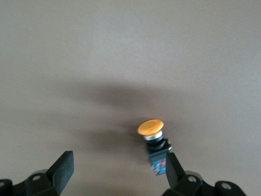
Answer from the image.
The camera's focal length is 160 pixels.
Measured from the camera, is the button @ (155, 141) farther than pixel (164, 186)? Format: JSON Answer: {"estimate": false}
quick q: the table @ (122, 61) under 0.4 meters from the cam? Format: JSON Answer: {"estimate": true}
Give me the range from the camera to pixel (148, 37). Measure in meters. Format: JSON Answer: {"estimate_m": 0.233}
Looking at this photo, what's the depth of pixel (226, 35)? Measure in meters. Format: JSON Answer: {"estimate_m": 0.234}
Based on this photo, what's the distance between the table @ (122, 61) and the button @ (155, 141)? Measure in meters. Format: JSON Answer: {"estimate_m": 0.129}
